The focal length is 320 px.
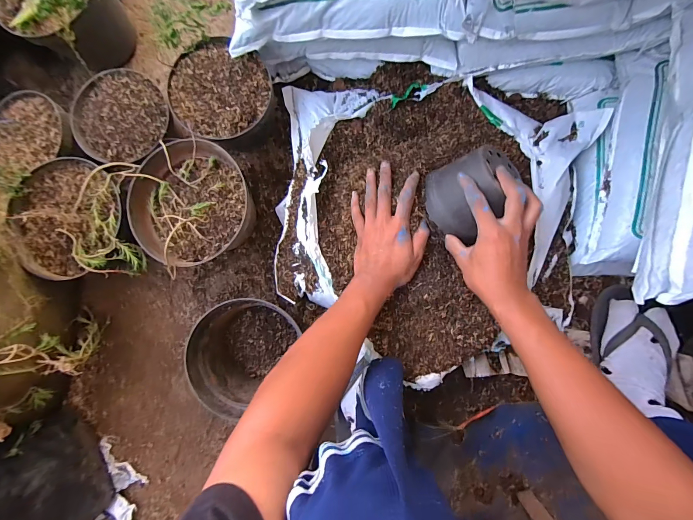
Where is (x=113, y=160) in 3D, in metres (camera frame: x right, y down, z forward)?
(-0.361, -0.154, 0.503)

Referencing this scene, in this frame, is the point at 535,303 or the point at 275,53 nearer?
the point at 535,303

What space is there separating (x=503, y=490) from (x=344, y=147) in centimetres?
65.8

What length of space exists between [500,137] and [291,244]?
0.384m

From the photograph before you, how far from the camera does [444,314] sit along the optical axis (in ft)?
1.622

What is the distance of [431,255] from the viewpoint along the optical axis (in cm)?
48.3

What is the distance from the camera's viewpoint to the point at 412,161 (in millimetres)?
494

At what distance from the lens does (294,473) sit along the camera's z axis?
256mm

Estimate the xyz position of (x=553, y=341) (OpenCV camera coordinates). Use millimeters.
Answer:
(233, 92, 365)

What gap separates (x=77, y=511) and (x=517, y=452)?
0.721m

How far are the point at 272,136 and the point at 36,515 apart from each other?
0.680 meters

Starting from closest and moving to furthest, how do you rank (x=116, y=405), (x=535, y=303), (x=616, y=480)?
(x=616, y=480)
(x=535, y=303)
(x=116, y=405)

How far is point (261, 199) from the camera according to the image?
0.598 m

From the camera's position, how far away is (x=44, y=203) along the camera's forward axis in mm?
488

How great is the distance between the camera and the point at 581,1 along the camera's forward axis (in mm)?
362

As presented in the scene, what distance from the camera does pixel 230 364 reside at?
1.790ft

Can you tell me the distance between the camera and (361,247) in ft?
1.579

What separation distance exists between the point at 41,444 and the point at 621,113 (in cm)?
101.5

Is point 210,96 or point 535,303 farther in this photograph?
point 210,96

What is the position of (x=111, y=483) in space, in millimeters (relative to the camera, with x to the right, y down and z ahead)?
(-403, 383, 558)

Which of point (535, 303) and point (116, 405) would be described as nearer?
point (535, 303)

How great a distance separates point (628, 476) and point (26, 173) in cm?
80.6

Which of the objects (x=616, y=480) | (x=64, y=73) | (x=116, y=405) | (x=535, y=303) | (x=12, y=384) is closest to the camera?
(x=616, y=480)
